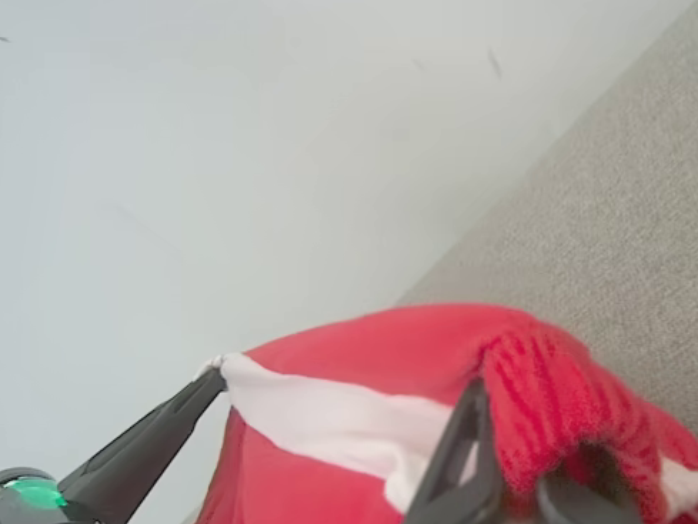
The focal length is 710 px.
depth from camera for the spot at pixel (554, 263)
Give it in millimetres. Answer in JSON. Answer: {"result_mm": 215}
Can you tell me whether the spot at pixel (113, 337) or the spot at pixel (377, 179) is closer to the camera? Answer in JSON. Answer: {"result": "spot at pixel (377, 179)"}
Hey, which is nearer the camera, the spot at pixel (655, 177) or the spot at pixel (119, 212)? Answer in JSON. Answer: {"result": "spot at pixel (655, 177)"}
How far into the scene is the spot at pixel (488, 273), counting from the camera? Give it in millimetres. Answer in JSON. Answer: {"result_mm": 258}
What distance is the spot at pixel (69, 451) from the camera at? Give it in millimetres. Answer in JSON. Answer: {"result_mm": 722}
